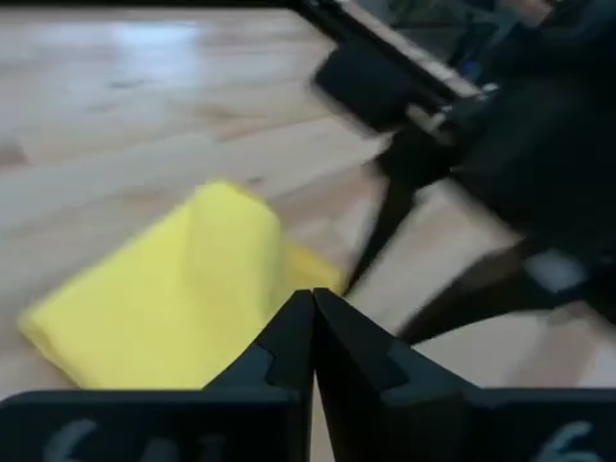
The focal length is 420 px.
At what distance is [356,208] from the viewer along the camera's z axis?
1.218ft

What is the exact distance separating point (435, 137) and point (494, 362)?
21.0 cm

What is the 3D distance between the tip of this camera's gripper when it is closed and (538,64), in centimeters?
12.8

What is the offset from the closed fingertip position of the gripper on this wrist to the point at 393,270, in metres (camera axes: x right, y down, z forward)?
(0.067, 0.011, 0.228)

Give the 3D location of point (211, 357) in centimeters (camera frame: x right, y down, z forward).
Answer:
(-5.1, 6.6, 21.1)

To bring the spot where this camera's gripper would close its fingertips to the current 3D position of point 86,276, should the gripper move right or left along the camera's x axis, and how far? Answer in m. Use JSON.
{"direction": "left", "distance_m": 0.124}

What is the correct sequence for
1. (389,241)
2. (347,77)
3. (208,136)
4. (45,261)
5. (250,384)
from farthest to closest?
(208,136) > (45,261) > (389,241) > (347,77) > (250,384)

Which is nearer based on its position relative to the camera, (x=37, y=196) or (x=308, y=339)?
(x=308, y=339)

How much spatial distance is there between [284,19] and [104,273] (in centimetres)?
50.5

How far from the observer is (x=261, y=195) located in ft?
1.097

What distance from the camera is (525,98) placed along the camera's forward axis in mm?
159

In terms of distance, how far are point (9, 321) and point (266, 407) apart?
22.3 centimetres

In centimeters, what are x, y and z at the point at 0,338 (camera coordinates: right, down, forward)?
(-15.2, 5.3, 19.1)

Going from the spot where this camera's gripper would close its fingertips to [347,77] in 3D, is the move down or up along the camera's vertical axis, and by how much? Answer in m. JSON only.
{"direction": "up", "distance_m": 0.082}

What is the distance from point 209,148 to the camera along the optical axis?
1.147 feet

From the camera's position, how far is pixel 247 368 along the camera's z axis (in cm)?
6.3

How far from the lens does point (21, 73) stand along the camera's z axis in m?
0.321

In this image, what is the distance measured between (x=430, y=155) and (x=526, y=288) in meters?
0.064

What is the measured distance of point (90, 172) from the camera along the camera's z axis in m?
0.281

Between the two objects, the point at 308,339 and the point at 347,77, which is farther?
the point at 347,77

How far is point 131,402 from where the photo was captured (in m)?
0.033

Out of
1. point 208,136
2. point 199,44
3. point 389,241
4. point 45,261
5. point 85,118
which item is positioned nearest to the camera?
point 389,241

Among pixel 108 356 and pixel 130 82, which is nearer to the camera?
pixel 108 356

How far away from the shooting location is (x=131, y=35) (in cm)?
42.2

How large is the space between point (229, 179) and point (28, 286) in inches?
6.52

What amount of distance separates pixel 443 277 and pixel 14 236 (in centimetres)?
31.3

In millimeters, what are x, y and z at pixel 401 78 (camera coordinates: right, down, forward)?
(36, -60, 168)
